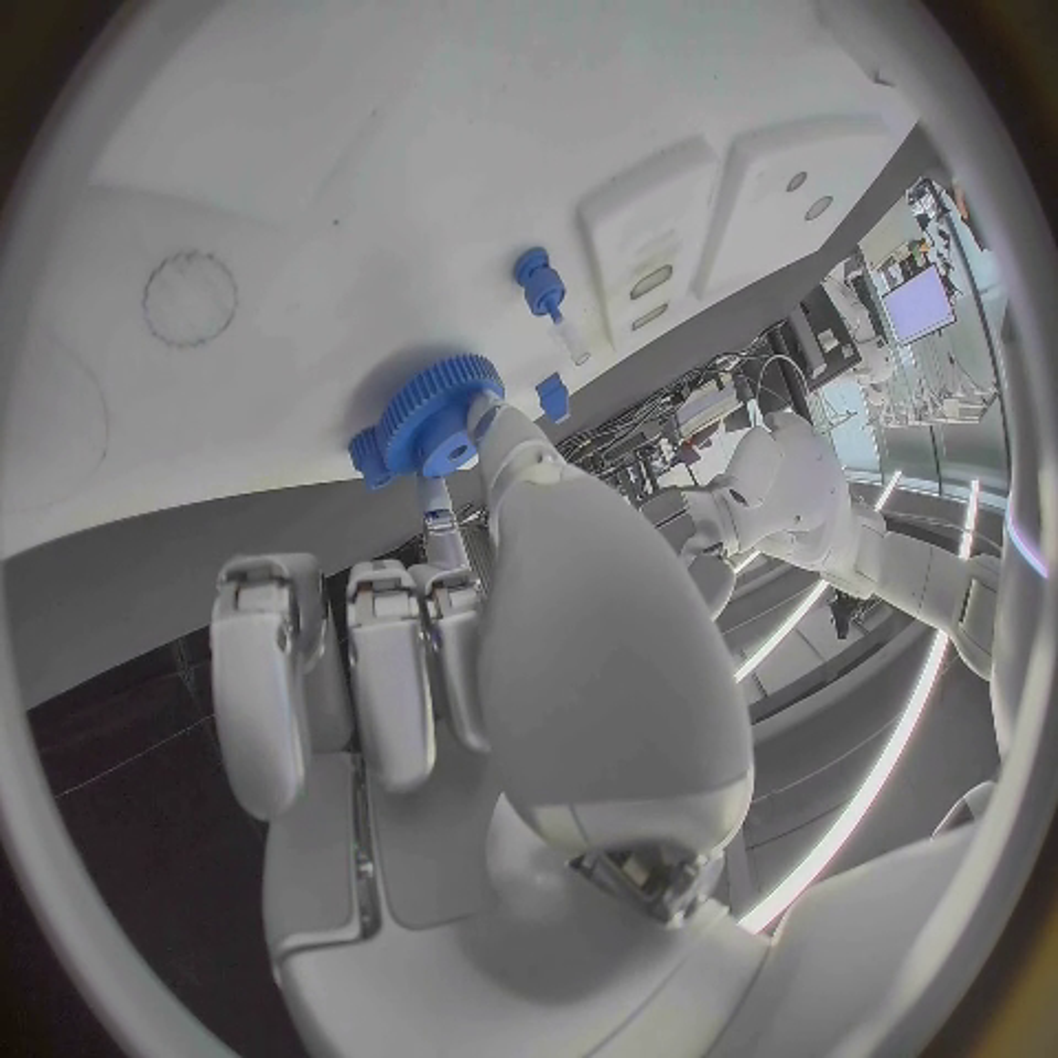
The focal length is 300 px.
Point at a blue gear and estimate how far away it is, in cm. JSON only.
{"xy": [424, 428], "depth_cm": 12.8}
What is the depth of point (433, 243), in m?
0.066
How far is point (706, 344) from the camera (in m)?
0.328
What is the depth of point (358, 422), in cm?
12.2
